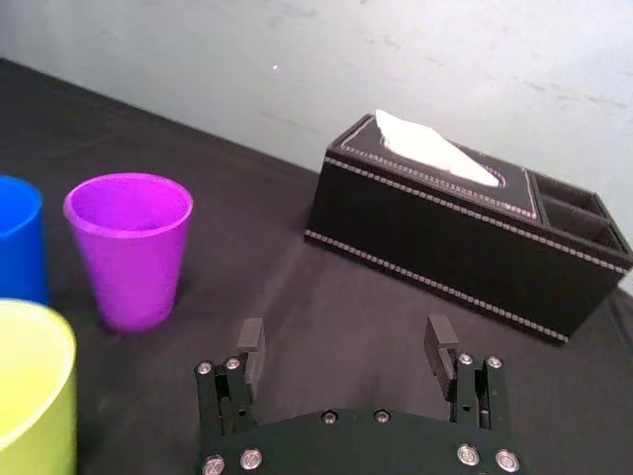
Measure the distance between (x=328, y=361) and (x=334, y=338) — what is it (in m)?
0.021

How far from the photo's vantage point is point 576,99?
567mm

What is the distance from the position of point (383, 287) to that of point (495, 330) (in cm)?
9.8

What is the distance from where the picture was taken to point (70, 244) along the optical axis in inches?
11.43

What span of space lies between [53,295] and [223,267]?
0.114 meters

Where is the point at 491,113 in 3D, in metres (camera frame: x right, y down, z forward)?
(0.271, -0.207, 0.615)

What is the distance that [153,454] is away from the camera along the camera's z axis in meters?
0.190

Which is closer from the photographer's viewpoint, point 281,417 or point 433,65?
point 281,417

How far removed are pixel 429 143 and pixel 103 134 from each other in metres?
0.361

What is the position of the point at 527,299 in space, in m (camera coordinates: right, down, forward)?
(0.165, 0.044, 0.308)

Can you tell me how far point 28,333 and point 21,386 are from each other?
0.031 m

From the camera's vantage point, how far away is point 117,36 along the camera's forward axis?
0.780 meters

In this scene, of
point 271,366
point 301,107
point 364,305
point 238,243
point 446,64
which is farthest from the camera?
point 301,107

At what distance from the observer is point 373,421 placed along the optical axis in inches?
4.75

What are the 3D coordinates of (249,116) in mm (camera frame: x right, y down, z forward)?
(-139, -250, 763)

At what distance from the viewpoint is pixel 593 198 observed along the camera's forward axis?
36.1 centimetres

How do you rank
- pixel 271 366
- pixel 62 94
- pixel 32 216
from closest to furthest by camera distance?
pixel 32 216 < pixel 271 366 < pixel 62 94

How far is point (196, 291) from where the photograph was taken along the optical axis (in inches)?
11.14

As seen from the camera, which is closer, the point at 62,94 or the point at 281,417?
the point at 281,417

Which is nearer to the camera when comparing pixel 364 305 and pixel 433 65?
pixel 364 305

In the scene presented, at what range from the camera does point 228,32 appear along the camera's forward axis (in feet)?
2.289

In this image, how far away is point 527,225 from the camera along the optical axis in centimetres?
27.9

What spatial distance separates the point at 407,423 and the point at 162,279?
16.2cm
